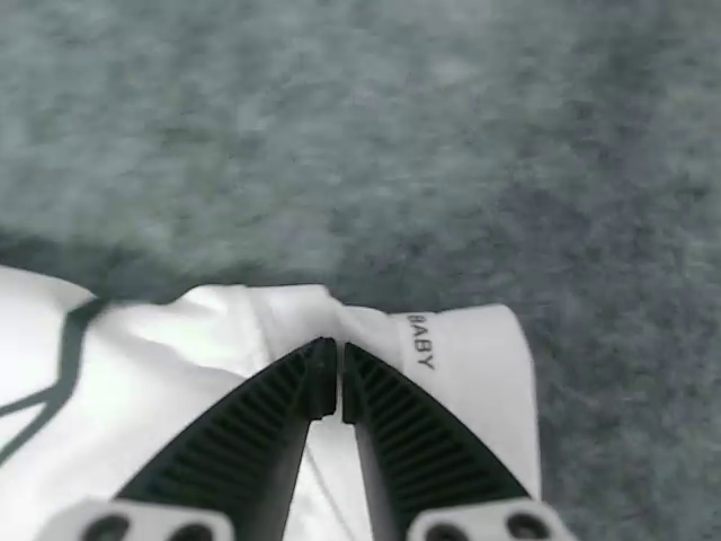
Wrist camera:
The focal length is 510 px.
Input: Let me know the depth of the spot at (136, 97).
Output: The camera is 115 millimeters from the spot at (136, 97).
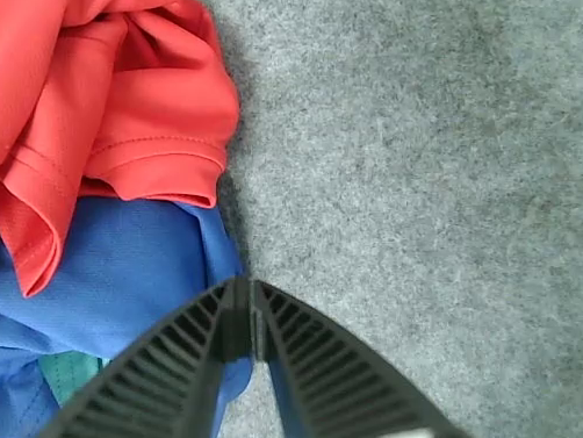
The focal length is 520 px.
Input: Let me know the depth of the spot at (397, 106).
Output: The camera is 257 millimeters from the spot at (397, 106).
